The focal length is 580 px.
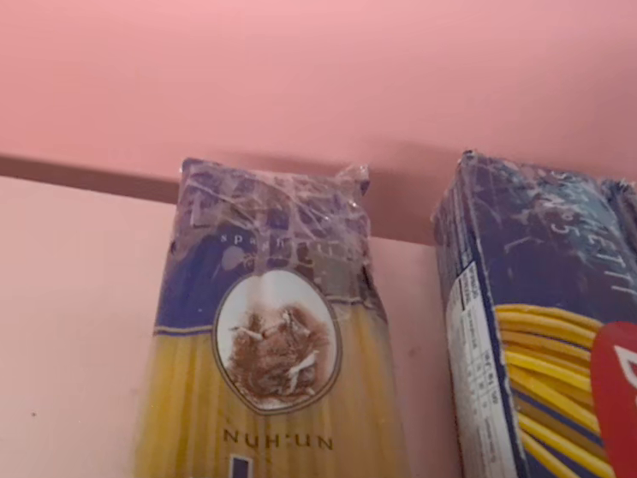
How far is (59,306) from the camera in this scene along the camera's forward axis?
0.693 ft

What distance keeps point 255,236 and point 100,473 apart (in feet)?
0.303

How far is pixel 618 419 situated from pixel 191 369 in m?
0.105

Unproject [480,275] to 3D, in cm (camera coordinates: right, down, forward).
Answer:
(4.9, 1.2, 20.2)

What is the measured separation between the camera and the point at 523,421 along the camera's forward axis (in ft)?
0.515

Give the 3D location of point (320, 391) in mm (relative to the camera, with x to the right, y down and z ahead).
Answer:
(0, 39, 157)

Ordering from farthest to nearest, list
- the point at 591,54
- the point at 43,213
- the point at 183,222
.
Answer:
the point at 591,54
the point at 43,213
the point at 183,222

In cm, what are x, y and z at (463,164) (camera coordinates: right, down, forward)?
(5.3, -2.5, 25.0)

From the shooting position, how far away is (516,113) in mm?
363

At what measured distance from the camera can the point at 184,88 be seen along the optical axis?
0.364 metres

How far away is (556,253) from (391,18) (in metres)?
0.184

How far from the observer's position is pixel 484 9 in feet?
1.106

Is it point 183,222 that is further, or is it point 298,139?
point 298,139

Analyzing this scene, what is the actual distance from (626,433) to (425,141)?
0.245m

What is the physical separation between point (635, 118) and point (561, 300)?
0.213 metres

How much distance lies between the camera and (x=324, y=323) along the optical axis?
0.585ft

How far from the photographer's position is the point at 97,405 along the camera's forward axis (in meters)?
0.180

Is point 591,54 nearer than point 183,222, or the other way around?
point 183,222

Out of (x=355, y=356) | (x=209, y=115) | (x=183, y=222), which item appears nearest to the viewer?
(x=355, y=356)

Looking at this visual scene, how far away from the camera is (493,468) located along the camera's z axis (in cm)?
15.5

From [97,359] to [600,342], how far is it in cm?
15.4

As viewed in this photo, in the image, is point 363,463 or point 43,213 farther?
point 43,213

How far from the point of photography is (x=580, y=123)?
0.364 m
